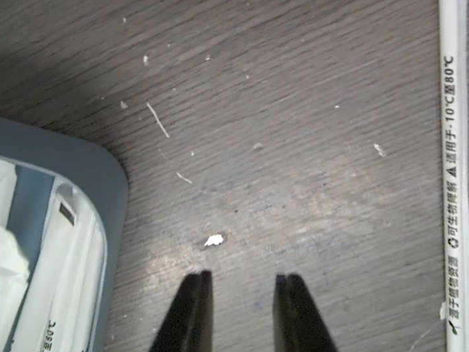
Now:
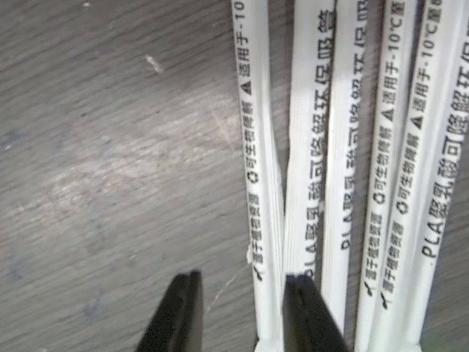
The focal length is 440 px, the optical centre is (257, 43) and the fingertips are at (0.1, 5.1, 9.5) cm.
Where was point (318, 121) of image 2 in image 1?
out of view
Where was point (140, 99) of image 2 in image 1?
[367, 175]
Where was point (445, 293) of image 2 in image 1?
out of view
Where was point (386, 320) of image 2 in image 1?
out of view
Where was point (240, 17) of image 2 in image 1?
[450, 120]
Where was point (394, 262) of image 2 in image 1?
out of view
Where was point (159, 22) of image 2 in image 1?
[386, 120]
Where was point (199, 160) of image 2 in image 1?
[407, 226]
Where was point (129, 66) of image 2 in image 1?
[361, 150]
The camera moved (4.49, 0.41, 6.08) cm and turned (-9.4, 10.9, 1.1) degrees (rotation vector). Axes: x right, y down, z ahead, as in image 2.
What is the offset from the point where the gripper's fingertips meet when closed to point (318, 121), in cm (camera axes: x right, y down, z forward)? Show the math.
Same point in image 1: out of view, so can't triangulate
Depth: about 13.6 cm
Right of the camera = (x - centre x) * depth / focal length = (318 - 257) * 13.6 / 440 = 1.9 cm
Down from the camera = (y - centre y) * depth / focal length = (121 - 43) * 13.6 / 440 = 2.4 cm
From the fingertips = (right, down, depth) - fingertips = (1.9, 2.4, 13.6) - (0.1, 5.1, 9.5) = (1.8, -2.7, 4.1) cm
If I closed now, would that point be between the fingertips? no
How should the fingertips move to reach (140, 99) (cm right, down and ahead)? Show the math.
Same point in image 1: (367, 175)
Lens distortion: small
Without the rotation = (367, 175) rotated by (9.4, -10.9, -1.1) degrees = (280, 95)
Shift in x = 280 - 140 = 140 px
Pixels from centre = 280 - 257 = 23 px
Depth = (focal length * move right - pixels from centre * move ahead) / shift = (440 * 4.49 - 23 * 6.08) / 140 = (1975.6 - 139.84) / 140 = 1835.76 / 140 = 13.1 cm
Right of the camera = (x - centre x) * depth / focal length = (140 - 257) * 13.1 / 440 = -3.5 cm
Down from the camera = (y - centre y) * depth / focal length = (99 - 43) * 13.1 / 440 = 1.7 cm
From the fingertips = (right, down, depth) - fingertips = (-3.5, 1.7, 13.1) - (0.1, 5.1, 9.5) = (-3.6, -3.4, 3.6) cm
If I closed now, would that point be between the fingertips? no
